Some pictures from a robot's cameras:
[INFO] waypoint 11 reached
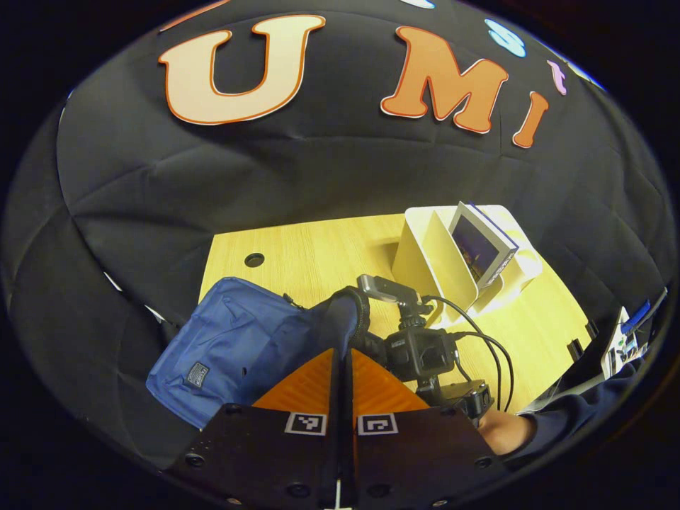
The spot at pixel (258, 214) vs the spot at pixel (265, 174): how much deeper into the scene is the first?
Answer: 12.0 cm
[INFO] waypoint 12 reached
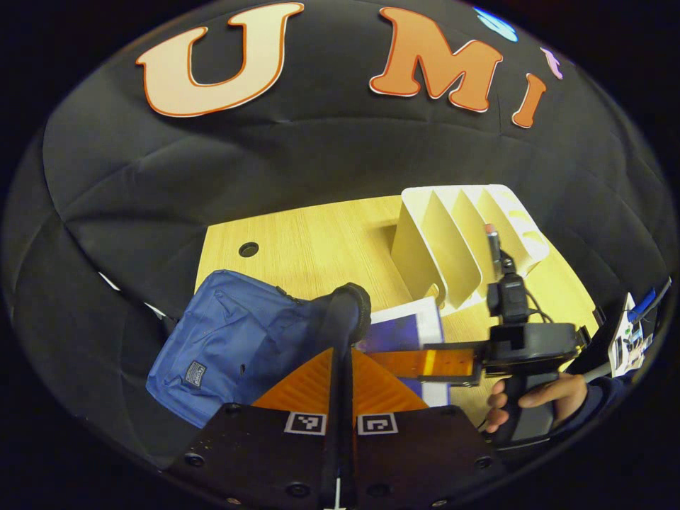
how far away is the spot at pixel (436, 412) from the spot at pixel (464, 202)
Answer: 52.9 cm
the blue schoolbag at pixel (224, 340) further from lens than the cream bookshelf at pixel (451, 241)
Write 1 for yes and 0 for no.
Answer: 0
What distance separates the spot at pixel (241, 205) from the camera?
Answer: 59.7 cm
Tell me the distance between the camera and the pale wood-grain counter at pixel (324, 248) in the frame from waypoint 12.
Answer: 58.7 cm
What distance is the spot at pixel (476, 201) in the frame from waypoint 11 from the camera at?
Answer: 73.8 cm
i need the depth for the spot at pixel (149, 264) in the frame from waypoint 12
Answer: 54.7 cm
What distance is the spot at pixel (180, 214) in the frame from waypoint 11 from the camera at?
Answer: 52.7 cm
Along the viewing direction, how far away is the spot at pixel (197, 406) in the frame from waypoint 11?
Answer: 21.2 cm
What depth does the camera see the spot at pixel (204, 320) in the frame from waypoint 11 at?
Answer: 33.3 cm
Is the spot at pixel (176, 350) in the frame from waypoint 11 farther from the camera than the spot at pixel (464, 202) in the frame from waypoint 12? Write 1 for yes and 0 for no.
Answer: 0
